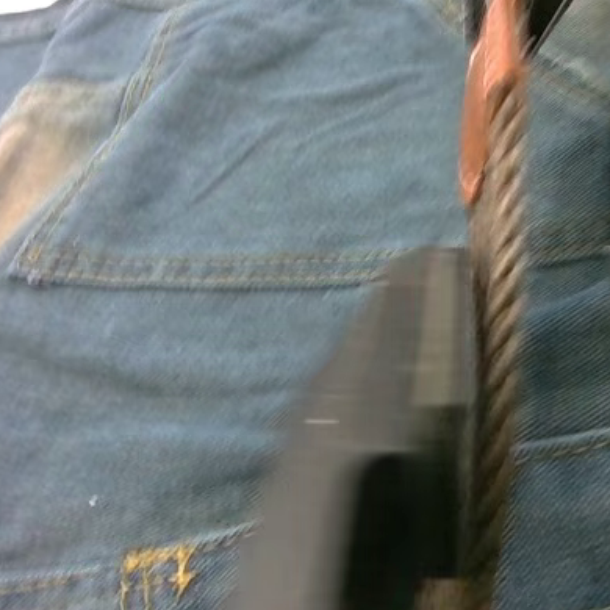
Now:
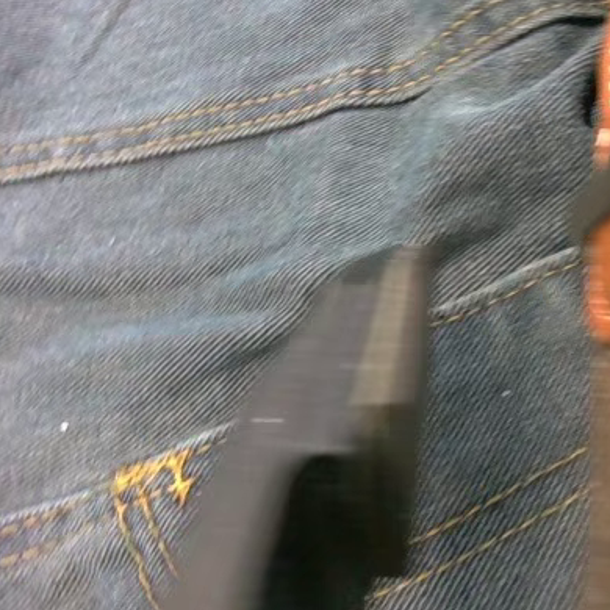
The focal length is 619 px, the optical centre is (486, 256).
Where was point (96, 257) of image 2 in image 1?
[163, 360]
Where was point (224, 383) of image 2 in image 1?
[242, 490]
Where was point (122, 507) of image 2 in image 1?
[126, 587]
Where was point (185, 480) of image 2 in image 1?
[187, 573]
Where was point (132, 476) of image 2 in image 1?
[141, 559]
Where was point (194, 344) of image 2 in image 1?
[224, 452]
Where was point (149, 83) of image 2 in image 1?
[242, 228]
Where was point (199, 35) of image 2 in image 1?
[290, 198]
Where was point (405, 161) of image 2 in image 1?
hidden
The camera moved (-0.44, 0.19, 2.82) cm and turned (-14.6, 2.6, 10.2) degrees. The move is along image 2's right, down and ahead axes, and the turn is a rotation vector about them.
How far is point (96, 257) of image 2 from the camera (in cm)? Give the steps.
In image 1: (163, 360)
Lens distortion: small
Corrected for the turn = (163, 360) rotated by (14.6, -2.6, -10.2) degrees = (144, 261)
Disparity in x = 144 - 96 = 48 px
Pixels from centre = 144 - 486 = -342 px
Depth = (focal length * move right - pixels from centre * move ahead) / disparity = (619 * (-0.44) - (-342) * 2.82) / 48 = (-272.36 - (-964.44)) / 48 = 692.08 / 48 = 14.4 cm
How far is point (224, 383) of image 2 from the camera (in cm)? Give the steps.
In image 1: (242, 490)
Lens distortion: small
Corrected for the turn = (242, 490) rotated by (14.6, -2.6, -10.2) degrees = (257, 364)
Disparity in x = 257 - 224 = 33 px
Pixels from centre = 257 - 486 = -229 px
Depth = (focal length * move right - pixels from centre * move ahead) / disparity = (619 * (-0.44) - (-229) * 2.82) / 33 = (-272.36 - (-645.78)) / 33 = 373.42 / 33 = 11.3 cm
